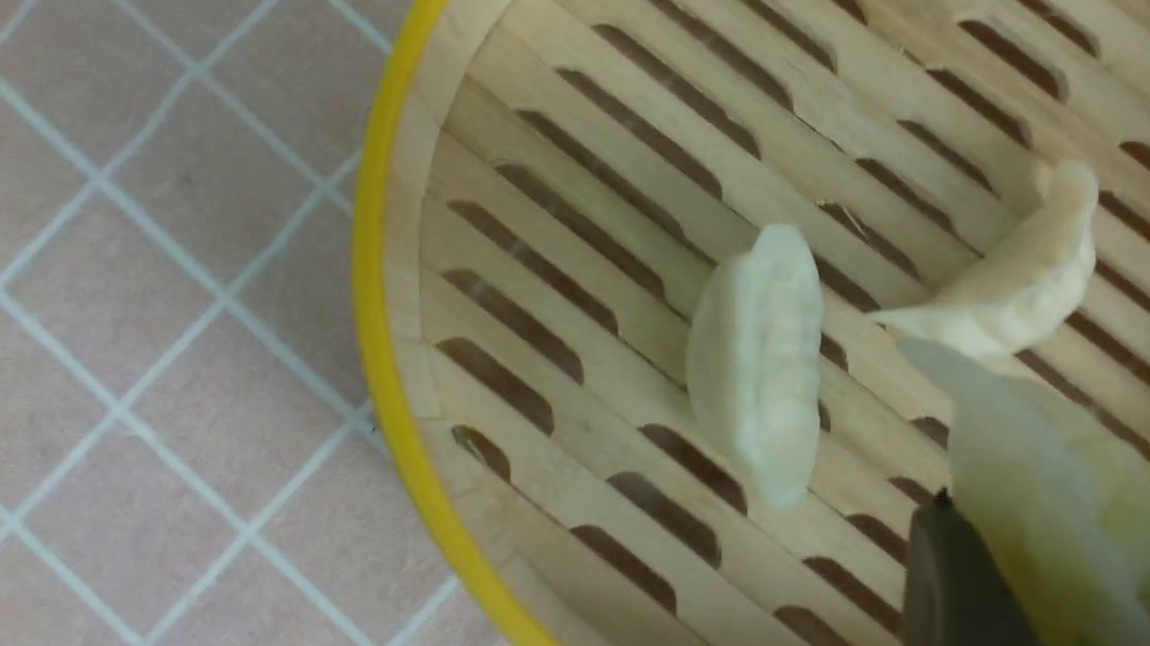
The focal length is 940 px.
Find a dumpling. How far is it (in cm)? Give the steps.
Pixel: (756, 333)
Opposite edges: (749, 482), (757, 239)
Span in the image = sqrt((757 - 749)^2 + (482 - 239)^2) = 243 px
Real span: about 5.5 cm
Distance = focal length * real span / span in the image = 940 * 5.5 / 243 = 21.3 cm
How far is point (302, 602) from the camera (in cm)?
25.0
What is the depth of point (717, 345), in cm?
20.7
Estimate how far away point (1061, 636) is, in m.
0.098
